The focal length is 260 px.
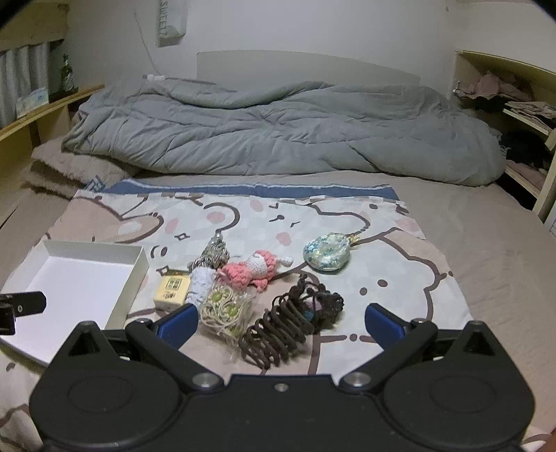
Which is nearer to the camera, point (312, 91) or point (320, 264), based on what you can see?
point (320, 264)

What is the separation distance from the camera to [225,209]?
0.601 metres

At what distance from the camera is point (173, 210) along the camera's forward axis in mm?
586

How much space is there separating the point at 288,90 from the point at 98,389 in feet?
3.888

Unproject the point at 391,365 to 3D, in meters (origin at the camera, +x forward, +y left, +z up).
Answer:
(0.060, -0.029, -0.034)

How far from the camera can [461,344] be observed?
62 millimetres

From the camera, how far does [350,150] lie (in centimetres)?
80.9

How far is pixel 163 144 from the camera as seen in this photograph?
2.390 ft

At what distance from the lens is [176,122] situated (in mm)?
804

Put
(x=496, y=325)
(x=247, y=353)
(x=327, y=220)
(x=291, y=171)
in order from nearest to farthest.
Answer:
(x=247, y=353)
(x=496, y=325)
(x=327, y=220)
(x=291, y=171)

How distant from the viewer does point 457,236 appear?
0.586 metres

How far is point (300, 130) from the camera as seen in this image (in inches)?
32.69

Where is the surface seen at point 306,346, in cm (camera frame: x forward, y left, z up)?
(35.1, -3.3, -15.2)

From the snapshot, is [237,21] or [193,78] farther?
[193,78]

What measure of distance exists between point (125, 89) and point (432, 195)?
1.261 metres

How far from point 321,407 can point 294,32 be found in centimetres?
136.9

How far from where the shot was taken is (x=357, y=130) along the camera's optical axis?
2.697ft

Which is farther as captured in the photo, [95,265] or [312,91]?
[312,91]

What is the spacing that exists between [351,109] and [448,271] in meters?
0.792

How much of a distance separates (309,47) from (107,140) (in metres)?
0.987

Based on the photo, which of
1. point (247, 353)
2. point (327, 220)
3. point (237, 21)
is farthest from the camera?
point (237, 21)

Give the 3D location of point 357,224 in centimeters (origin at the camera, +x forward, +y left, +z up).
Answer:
(58.4, -17.1, 3.8)

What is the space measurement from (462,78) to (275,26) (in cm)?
107.8
